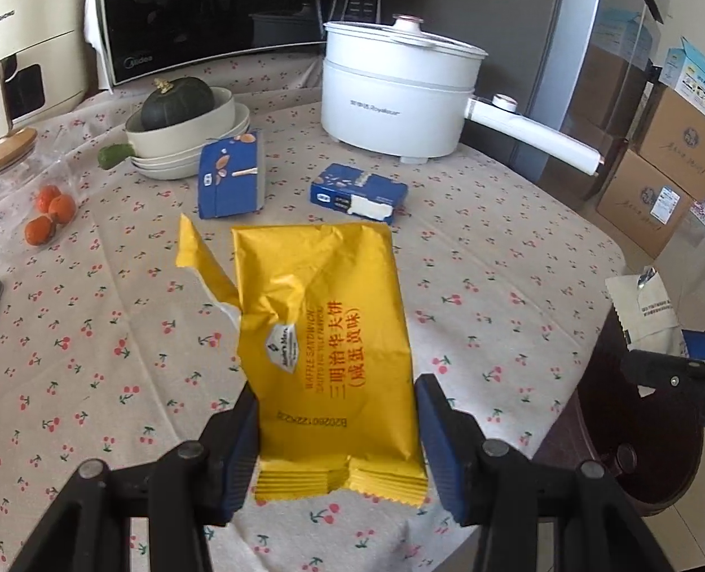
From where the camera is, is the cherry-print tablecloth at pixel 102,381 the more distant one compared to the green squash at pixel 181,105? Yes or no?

No.

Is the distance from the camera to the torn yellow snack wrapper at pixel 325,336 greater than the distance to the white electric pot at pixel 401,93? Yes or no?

No.

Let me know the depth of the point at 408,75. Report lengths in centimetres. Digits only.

35.9

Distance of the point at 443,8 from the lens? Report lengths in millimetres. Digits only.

526

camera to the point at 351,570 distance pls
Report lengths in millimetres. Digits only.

146

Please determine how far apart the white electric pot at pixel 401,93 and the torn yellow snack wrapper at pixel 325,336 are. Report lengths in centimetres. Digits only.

36.5

